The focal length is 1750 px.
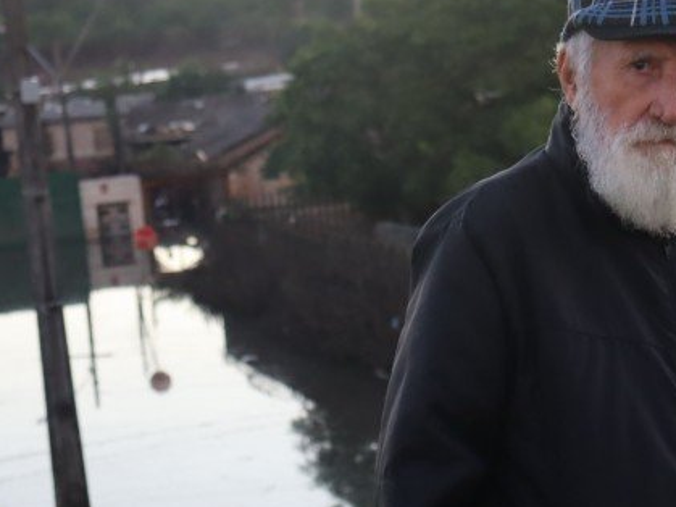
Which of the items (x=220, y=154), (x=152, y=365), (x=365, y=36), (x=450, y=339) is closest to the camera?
(x=450, y=339)

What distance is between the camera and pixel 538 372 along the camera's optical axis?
8.30 ft

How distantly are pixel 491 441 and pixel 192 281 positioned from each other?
3494cm

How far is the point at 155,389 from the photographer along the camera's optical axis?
973 inches

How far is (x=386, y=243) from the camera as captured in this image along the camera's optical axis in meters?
30.6

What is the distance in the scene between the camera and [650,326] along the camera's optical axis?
2.55 metres

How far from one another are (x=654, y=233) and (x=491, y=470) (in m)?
0.43

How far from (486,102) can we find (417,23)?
6.97 feet

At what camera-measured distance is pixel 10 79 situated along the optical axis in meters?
15.4

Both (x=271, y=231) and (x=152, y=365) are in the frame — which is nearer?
(x=152, y=365)

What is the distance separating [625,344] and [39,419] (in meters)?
21.3

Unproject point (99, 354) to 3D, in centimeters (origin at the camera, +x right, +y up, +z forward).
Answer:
(-379, -160, 2799)

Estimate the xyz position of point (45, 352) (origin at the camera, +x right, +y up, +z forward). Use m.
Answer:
(-2.54, -0.86, 15.37)

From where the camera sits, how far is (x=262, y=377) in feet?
87.2

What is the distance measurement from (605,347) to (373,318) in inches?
996

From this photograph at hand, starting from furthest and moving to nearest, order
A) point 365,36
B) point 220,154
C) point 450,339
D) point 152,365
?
point 220,154, point 365,36, point 152,365, point 450,339

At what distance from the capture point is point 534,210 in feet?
8.52

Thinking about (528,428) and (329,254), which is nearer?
(528,428)

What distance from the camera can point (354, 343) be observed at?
28.1 m

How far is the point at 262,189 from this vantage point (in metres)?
50.3

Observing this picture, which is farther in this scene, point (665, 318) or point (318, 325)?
point (318, 325)

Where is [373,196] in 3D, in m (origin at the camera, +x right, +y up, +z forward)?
(0.68, 1.10, 33.81)

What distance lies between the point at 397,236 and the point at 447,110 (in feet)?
8.09
